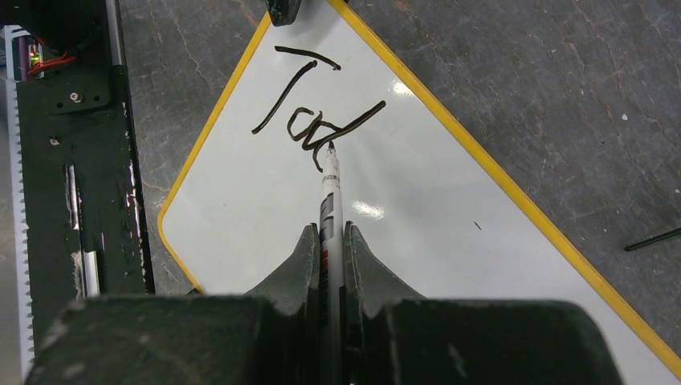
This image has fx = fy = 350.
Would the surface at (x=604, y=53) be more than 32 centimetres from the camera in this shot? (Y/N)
Y

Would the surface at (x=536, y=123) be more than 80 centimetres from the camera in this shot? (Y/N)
N

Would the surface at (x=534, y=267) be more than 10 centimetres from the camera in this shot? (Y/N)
Y

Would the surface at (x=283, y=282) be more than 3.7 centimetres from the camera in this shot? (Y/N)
Y

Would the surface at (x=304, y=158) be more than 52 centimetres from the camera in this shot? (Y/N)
N

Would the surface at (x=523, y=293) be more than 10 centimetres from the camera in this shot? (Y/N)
Y

